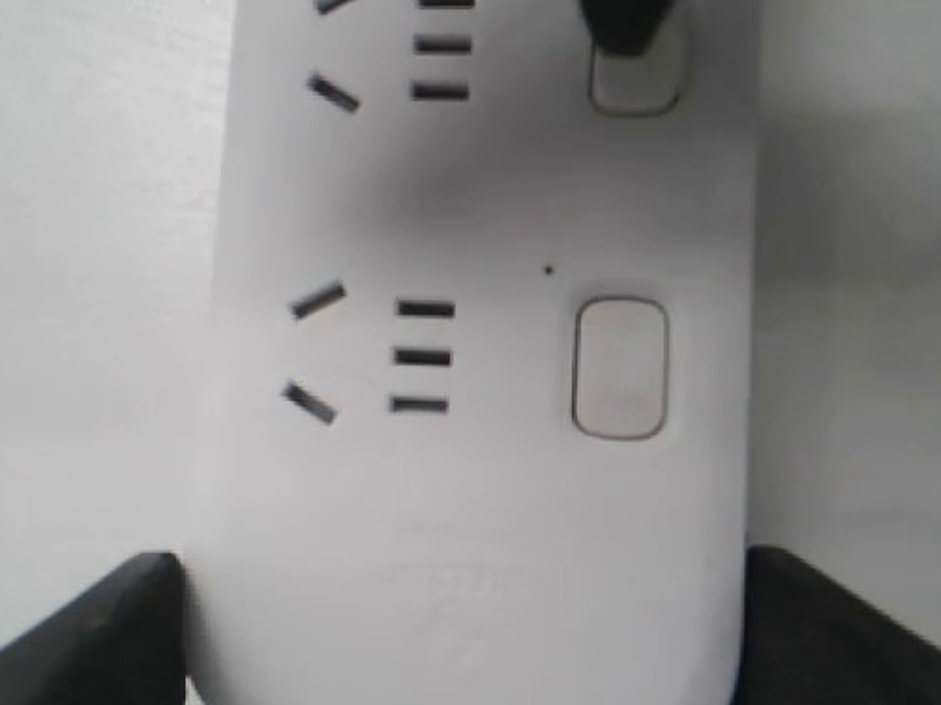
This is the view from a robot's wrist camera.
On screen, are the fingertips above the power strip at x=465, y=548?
no
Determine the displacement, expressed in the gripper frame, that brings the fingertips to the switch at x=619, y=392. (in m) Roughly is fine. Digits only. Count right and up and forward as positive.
[0.02, 0.03, 0.01]
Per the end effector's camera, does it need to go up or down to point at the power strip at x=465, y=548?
up
